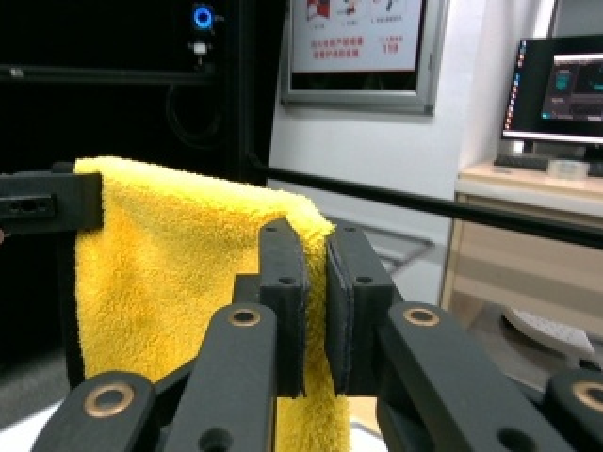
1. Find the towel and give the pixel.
(174,283)
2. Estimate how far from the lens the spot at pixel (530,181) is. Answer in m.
1.24 m
